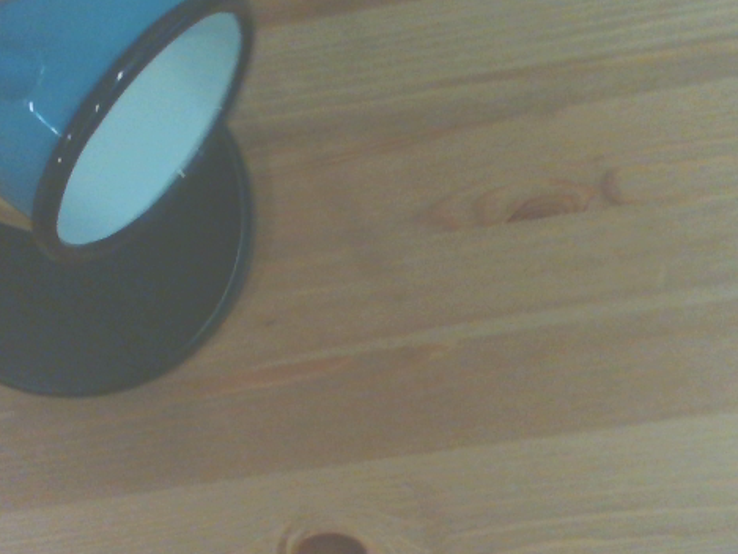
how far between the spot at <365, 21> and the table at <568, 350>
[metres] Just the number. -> 0.166
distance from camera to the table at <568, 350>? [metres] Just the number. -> 0.396
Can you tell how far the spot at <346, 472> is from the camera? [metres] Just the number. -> 0.400
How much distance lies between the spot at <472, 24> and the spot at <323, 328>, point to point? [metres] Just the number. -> 0.146
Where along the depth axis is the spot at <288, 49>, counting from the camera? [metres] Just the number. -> 0.417
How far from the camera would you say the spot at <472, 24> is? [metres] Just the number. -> 0.411
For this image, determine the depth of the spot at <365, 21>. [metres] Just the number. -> 0.415
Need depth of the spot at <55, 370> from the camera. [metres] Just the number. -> 0.405
